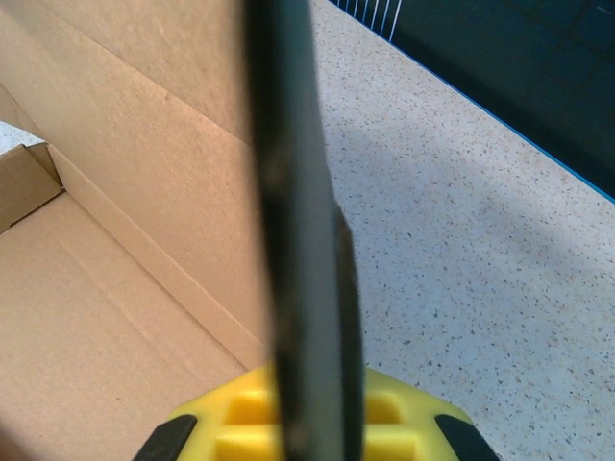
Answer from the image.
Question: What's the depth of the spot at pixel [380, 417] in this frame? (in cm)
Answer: About 7.3 cm.

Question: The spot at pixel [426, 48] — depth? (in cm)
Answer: About 45.9 cm.

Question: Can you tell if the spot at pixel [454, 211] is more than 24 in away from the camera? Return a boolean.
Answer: False

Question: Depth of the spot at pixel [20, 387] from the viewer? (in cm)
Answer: About 23.8 cm.

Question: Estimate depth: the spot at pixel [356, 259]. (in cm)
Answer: About 30.3 cm.

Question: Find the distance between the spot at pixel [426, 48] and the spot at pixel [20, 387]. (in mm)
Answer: About 513 mm.

